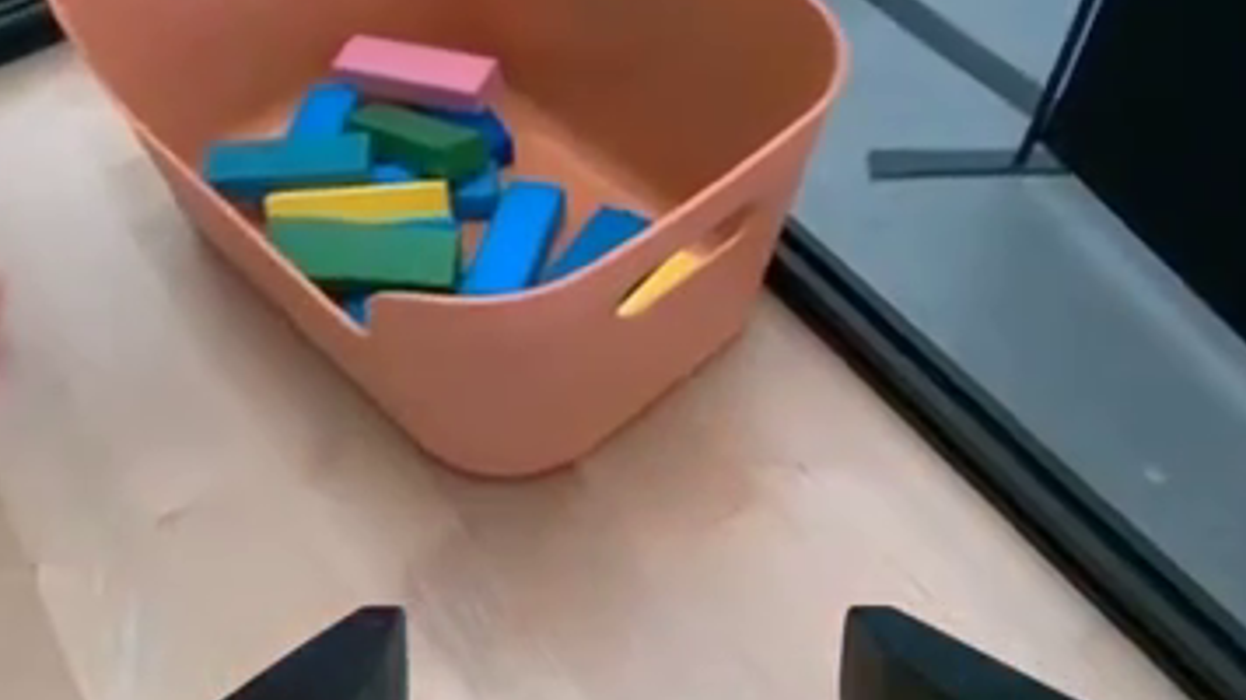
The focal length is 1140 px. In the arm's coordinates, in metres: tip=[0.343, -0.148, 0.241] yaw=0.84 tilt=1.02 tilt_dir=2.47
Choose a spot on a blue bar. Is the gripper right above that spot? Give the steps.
Blue bar: at (516, 243)
Where the gripper would land: below the image
Offset right in the image ≈ -0.036 m
Offset up in the image ≈ 0.295 m
Image right, in the arm's axes = (cos(yaw), sin(yaw)) = (cos(0.84), sin(0.84)) = (0.667, 0.745)
Image up, in the arm's axes = (-sin(yaw), cos(yaw)) = (-0.745, 0.667)
Move = offset right × image right + offset up × image up = -0.036 × (0.667, 0.745) + 0.295 × (-0.745, 0.667) = (-0.244, 0.170) m
New position = tip + move = (0.343, -0.148) + (-0.244, 0.170) = (0.099, 0.022) m
Distance to move = √((-0.244)² + 0.170²) = 0.297 m
Lined up (within 0.02 m)? 0.297 ≥ 0.02, so no
